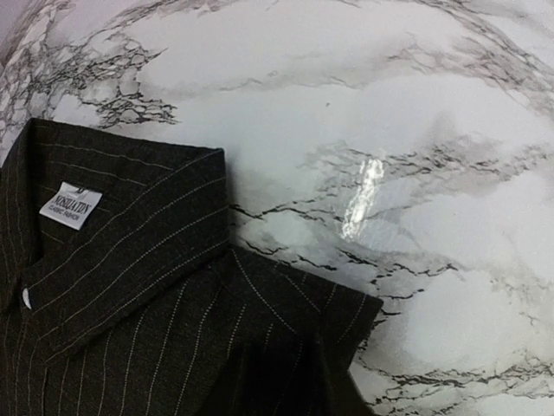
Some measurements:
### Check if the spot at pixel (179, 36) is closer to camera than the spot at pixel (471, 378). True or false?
False.

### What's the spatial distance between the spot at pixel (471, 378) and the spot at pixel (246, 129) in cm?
15.4 centimeters.

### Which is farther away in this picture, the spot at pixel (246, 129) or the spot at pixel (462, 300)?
The spot at pixel (246, 129).

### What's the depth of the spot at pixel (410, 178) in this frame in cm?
11.6 centimeters.

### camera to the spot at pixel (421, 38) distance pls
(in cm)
12.5 centimeters.

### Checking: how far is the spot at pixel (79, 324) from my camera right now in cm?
9.8 centimeters.

